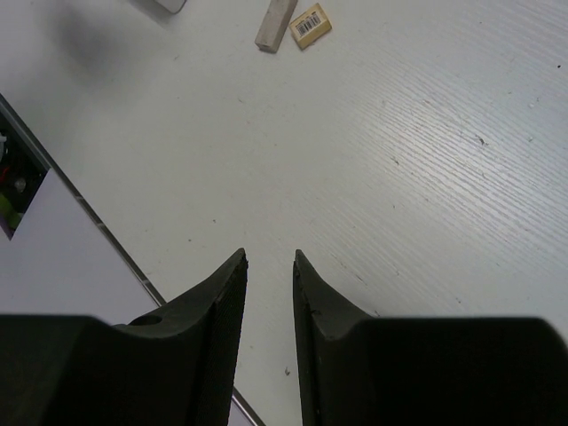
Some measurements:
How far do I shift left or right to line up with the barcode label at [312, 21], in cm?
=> Right: 3.0 cm.
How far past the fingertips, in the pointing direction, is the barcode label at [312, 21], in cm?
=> 24.2 cm.
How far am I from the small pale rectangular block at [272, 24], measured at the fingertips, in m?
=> 0.261 m.
